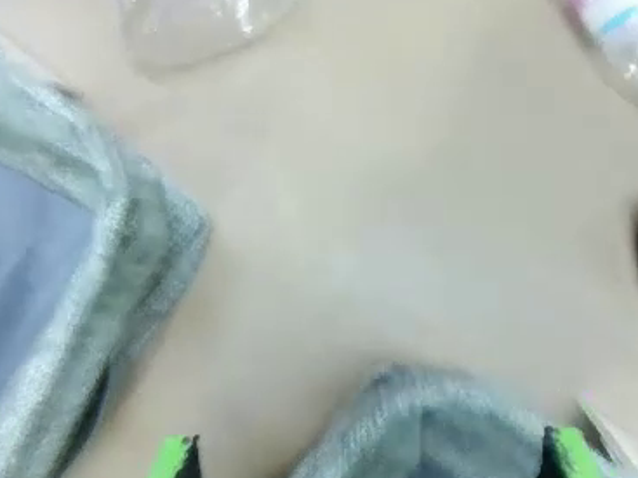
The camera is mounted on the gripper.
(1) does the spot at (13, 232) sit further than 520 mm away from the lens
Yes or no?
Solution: No
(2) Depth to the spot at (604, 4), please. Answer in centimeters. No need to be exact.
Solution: 27 cm
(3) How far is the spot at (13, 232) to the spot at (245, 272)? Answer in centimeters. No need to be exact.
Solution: 11 cm
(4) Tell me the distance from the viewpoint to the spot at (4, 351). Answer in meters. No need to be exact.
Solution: 0.26 m
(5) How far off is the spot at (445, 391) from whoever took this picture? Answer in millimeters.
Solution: 192 mm
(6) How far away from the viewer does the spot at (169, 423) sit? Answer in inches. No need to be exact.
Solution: 10 in
